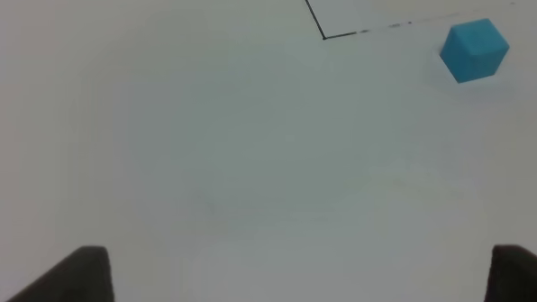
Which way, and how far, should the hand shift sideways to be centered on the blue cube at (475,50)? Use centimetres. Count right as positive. 16.2
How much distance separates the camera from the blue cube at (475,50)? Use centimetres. 48.6
